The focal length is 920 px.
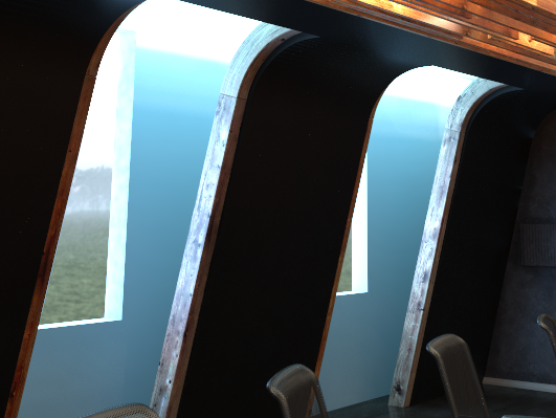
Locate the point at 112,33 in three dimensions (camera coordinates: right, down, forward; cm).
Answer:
(-100, -105, 552)

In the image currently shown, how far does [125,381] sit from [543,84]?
14.6 feet

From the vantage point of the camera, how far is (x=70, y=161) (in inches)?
223

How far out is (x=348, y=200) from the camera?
793cm

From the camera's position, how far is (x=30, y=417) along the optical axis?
22.4ft

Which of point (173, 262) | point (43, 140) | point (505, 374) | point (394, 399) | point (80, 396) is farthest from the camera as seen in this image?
point (505, 374)

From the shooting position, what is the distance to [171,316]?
695cm

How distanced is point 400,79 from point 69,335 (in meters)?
5.09

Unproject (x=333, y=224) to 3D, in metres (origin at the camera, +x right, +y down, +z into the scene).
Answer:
(0.46, 0.13, 7.86)

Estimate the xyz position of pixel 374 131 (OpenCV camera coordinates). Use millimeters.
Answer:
(1050, -827, 10076)

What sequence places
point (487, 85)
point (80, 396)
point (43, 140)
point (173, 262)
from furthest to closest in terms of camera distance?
1. point (487, 85)
2. point (173, 262)
3. point (80, 396)
4. point (43, 140)

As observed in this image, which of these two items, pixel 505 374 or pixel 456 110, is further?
pixel 505 374

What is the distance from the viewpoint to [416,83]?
10.8m

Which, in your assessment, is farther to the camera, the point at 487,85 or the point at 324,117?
the point at 487,85

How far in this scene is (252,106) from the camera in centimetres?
671

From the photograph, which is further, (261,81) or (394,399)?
(394,399)

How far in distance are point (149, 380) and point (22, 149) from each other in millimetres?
2833

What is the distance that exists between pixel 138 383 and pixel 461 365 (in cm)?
328

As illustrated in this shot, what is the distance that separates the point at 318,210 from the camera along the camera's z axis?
25.1 ft

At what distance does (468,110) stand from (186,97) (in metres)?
2.93

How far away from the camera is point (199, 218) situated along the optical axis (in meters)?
6.80

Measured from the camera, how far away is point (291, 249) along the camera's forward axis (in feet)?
24.6

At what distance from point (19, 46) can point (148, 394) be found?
342cm
